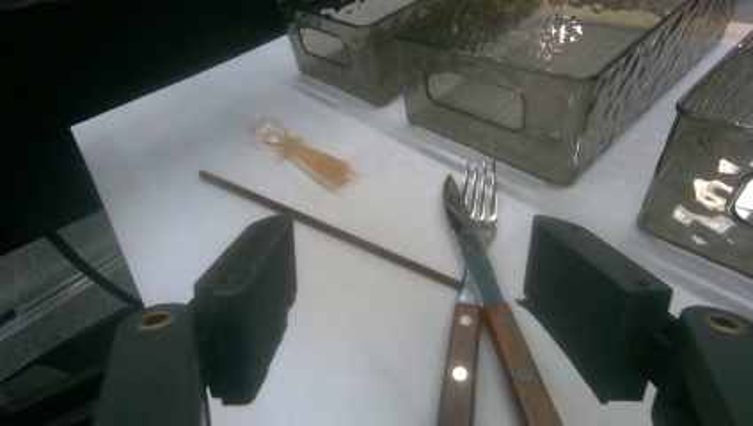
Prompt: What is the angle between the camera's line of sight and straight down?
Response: 46 deg

